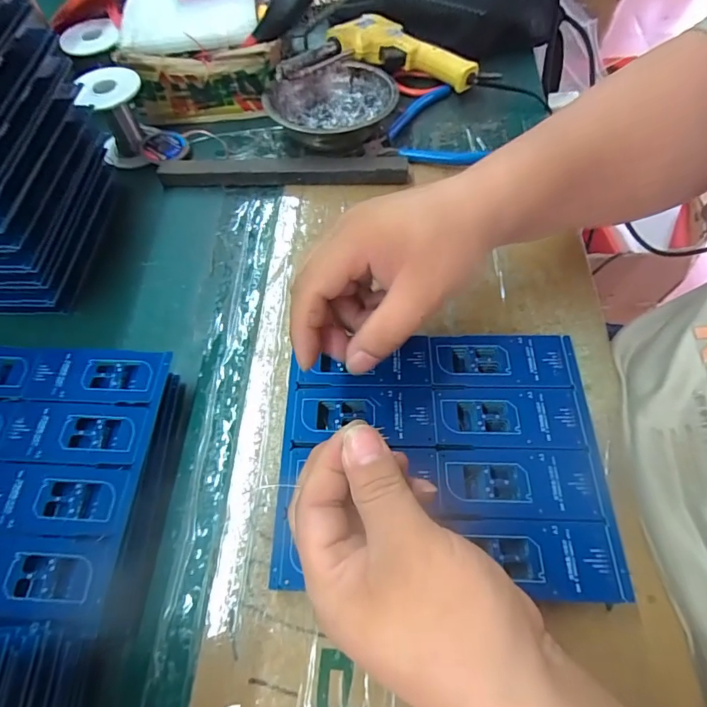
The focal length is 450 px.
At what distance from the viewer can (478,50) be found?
488 millimetres

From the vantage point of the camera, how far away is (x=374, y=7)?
20.14 inches

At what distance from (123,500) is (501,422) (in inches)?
9.28

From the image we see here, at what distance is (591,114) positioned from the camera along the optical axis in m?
0.284

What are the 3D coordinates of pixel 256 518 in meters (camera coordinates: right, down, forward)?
(-0.061, 0.104, 0.284)

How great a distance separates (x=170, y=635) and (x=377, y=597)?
15.8cm

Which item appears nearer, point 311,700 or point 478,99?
point 311,700

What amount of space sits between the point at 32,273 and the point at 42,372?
3.03 inches

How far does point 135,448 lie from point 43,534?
0.065 m

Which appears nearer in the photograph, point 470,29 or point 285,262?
point 285,262

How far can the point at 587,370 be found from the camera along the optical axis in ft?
1.059

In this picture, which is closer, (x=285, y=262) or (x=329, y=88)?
(x=285, y=262)

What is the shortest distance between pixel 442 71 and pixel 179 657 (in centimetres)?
55.3

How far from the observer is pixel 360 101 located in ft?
1.472

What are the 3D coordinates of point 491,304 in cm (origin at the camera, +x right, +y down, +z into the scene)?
(10.8, -3.9, 36.0)

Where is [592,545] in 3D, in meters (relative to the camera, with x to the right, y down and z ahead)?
(0.132, 0.106, 0.253)

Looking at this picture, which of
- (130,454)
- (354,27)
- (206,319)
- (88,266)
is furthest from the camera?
(354,27)

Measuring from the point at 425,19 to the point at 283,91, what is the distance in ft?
0.585

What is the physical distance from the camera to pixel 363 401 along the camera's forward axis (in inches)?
11.82

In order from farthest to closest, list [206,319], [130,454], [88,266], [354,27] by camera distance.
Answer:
[354,27] > [88,266] > [206,319] > [130,454]

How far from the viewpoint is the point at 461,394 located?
0.303 metres

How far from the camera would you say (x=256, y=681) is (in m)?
0.243

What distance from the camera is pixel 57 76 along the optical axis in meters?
0.348
